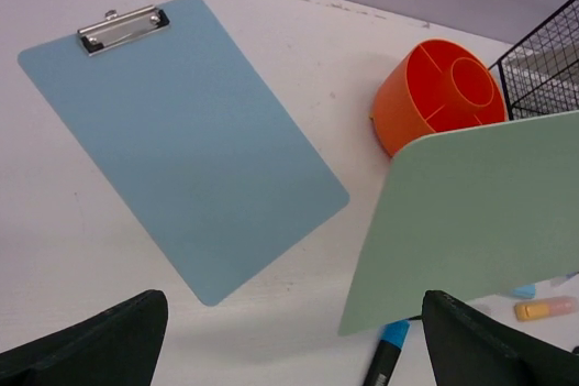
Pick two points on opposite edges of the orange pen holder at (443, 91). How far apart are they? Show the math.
True span ≈ 14.3 cm
Opposite edges: (370, 111), (489, 73)
Span in the image = √((489 - 370)² + (111 - 73)²) = 125 px
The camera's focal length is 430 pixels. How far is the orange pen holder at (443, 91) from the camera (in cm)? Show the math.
Depth = focal length · true span / span in the image = 430 · 14.3 / 125 = 49.2 cm
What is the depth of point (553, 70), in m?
0.722
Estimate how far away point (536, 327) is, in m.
0.584
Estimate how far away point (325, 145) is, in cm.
52.3
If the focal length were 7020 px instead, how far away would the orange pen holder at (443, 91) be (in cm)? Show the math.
Depth = focal length · true span / span in the image = 7020 · 14.3 / 125 = 803.1 cm
